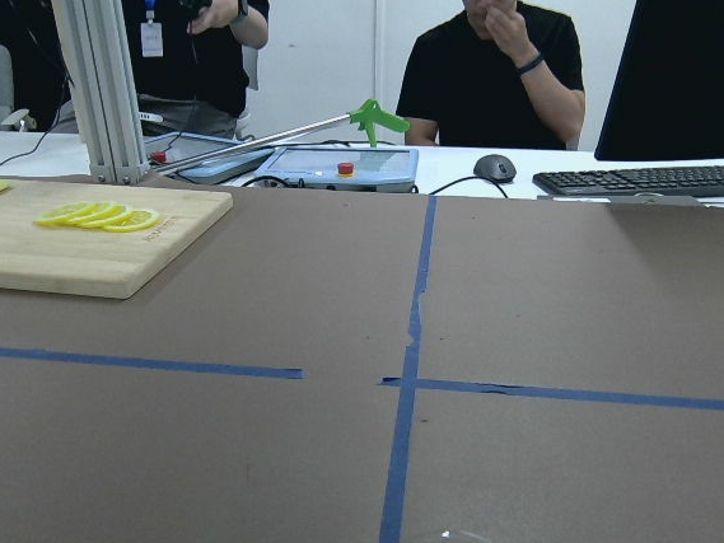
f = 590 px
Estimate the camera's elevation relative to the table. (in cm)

It's 23.1 centimeters up.

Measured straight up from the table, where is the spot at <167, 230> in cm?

It's 1.8 centimeters up.

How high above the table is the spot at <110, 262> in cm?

Its height is 1.8 centimeters.

